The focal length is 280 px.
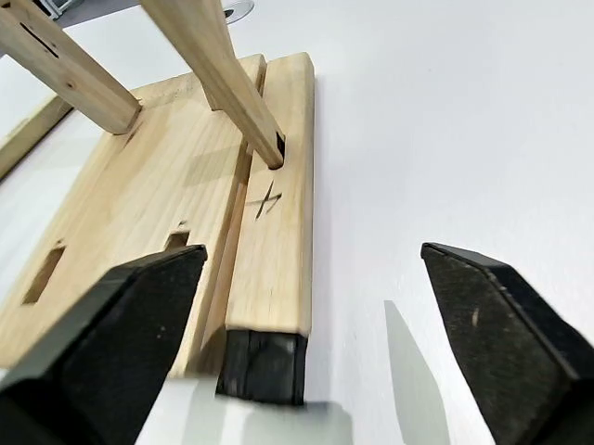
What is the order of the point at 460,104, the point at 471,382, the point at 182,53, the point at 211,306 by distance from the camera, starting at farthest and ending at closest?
the point at 460,104 → the point at 211,306 → the point at 182,53 → the point at 471,382

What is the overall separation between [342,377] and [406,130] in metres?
0.146

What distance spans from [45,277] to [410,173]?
23.2 centimetres

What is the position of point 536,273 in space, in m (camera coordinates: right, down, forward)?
(0.095, 0.016, 0.118)

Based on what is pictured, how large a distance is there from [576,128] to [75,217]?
30.5cm

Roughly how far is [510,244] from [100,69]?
11.43 inches

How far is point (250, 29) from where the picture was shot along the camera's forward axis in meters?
0.312

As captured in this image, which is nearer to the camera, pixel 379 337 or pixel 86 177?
pixel 379 337

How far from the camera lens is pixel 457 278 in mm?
77

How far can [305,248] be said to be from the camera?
0.441ft

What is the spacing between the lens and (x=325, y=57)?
0.240m

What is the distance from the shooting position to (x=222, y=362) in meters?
0.126

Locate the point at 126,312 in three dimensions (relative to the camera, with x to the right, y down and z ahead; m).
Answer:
(-0.039, 0.016, 0.060)

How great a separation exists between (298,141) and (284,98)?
0.046 metres

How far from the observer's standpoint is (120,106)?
0.724 ft

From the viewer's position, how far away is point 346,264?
144mm

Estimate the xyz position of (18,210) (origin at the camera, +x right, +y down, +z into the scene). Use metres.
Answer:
(-0.278, -0.024, 0.267)

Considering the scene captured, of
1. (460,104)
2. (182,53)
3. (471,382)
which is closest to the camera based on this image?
(471,382)

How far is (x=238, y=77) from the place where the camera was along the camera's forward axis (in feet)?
0.390

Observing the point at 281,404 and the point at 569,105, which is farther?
the point at 569,105

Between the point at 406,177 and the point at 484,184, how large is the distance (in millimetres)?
38

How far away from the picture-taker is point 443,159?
0.520 feet

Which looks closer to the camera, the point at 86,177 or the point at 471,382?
the point at 471,382
